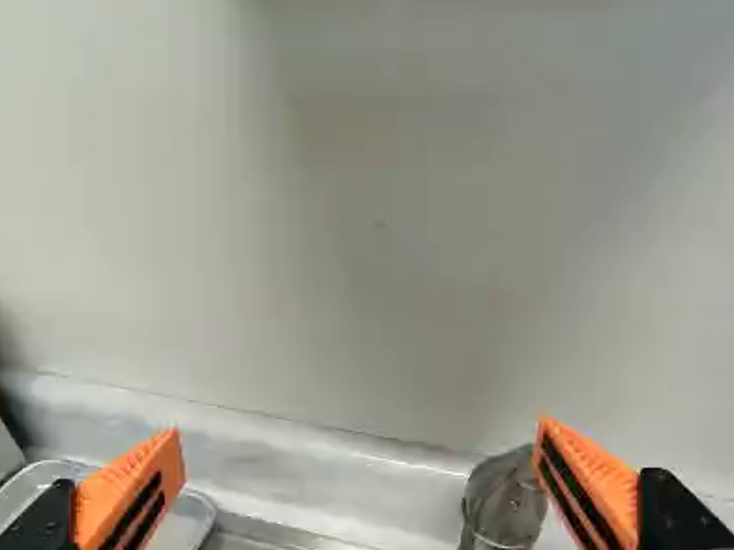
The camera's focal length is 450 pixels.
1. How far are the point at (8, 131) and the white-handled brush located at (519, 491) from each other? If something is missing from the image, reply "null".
null
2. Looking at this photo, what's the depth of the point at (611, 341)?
31.2 centimeters
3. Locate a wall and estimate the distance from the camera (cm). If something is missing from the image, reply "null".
(375, 148), 29.6 centimeters
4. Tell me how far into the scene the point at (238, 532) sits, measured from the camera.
41.1 centimeters
